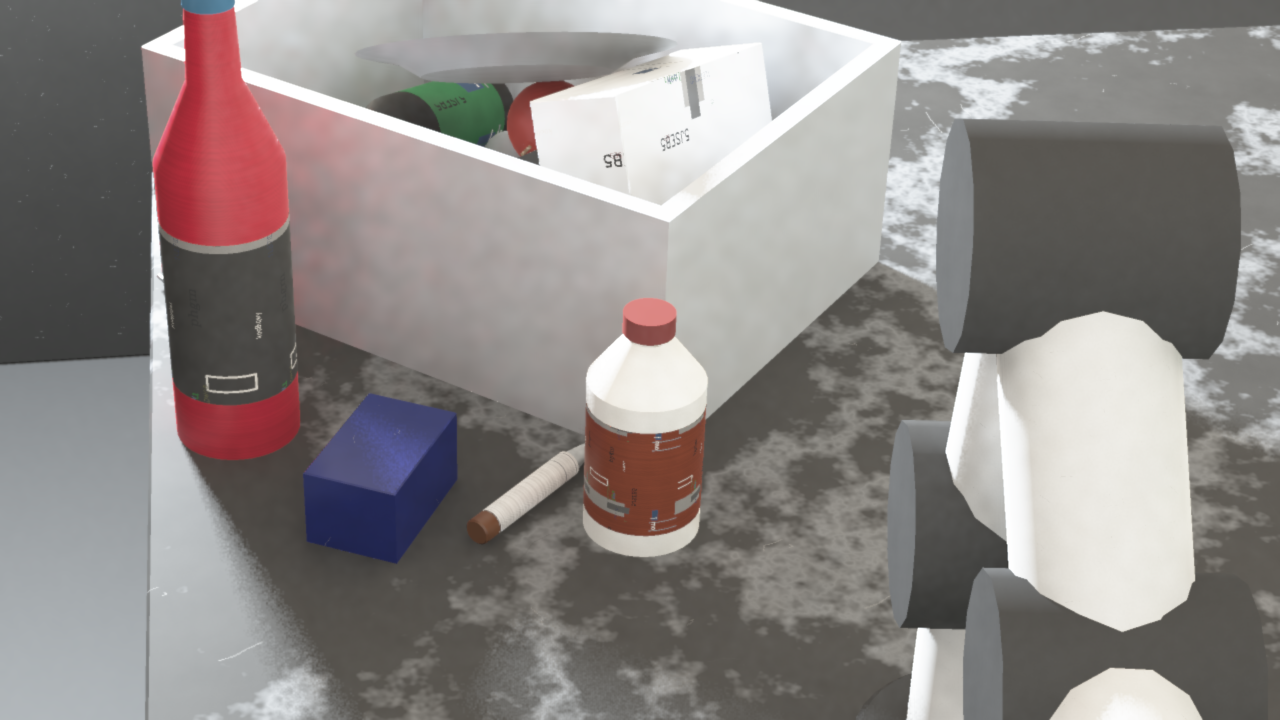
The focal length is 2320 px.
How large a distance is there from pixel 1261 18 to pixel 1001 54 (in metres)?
2.312

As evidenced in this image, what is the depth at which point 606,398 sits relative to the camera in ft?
4.268

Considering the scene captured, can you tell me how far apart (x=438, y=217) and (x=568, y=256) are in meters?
0.096

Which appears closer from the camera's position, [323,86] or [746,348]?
[746,348]

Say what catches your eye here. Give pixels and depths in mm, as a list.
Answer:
- marker (525, 495): 1370 mm

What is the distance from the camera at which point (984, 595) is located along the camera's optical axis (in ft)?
3.167

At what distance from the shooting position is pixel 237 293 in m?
1.354

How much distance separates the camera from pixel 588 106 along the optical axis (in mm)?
1409

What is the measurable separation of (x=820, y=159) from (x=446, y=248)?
0.250 meters

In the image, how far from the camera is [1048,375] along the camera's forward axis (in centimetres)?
93.3

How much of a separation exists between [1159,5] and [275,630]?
3.149 metres

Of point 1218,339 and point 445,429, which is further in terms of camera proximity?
point 445,429

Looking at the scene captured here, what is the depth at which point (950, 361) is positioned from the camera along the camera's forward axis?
153.7 cm

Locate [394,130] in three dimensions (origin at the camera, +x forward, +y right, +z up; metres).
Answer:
(1.420, -0.150, 0.140)

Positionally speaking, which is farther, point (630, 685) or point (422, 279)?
point (422, 279)

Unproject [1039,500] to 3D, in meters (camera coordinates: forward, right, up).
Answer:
(0.940, 0.161, -0.057)

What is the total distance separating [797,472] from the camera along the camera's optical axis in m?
1.425

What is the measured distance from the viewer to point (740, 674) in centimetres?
126.3
